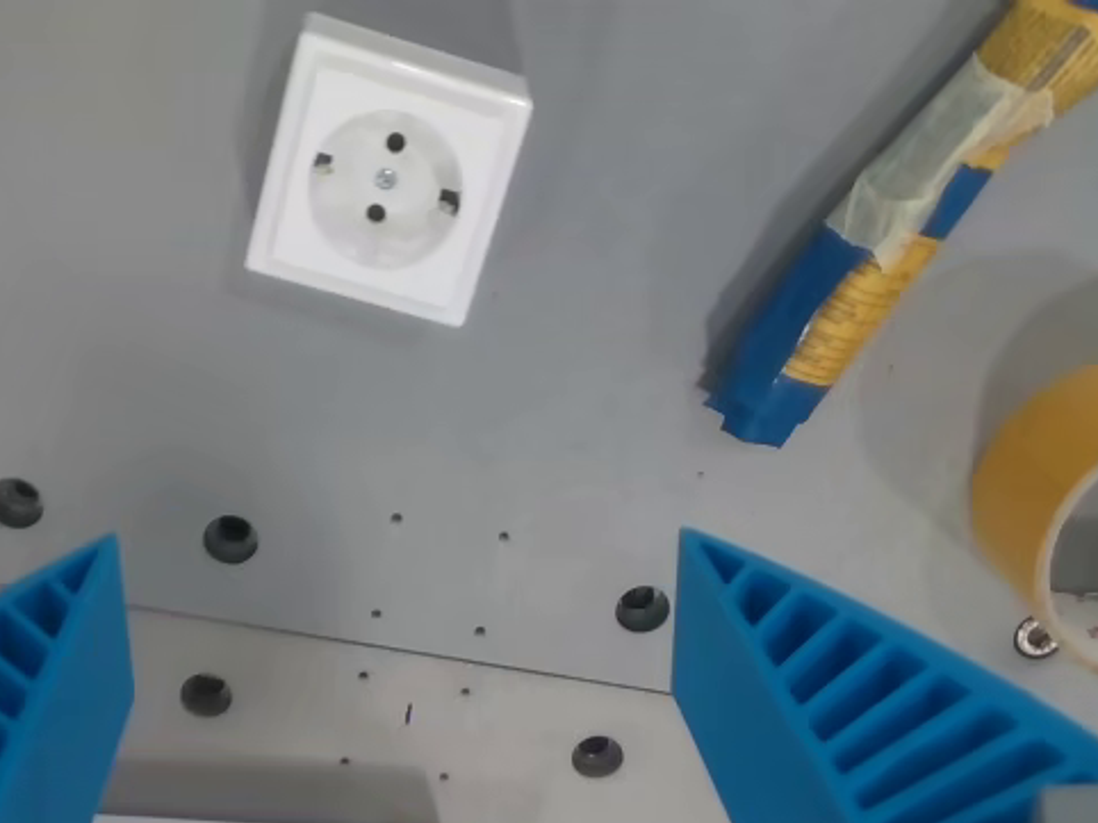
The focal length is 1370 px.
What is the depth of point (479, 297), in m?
0.42
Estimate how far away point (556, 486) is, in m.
0.45
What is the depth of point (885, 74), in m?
0.39
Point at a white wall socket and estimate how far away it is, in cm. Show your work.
Location: (397, 142)
Opposite edges: (276, 139), (499, 206)
Size in the image = √((499 − 276)² + (206 − 139)²) = 233 px
Real size ≈ 6.0 cm
Depth = focal length × real size ÷ size in the image = 1370 × 6.0 ÷ 233 = 35.3 cm
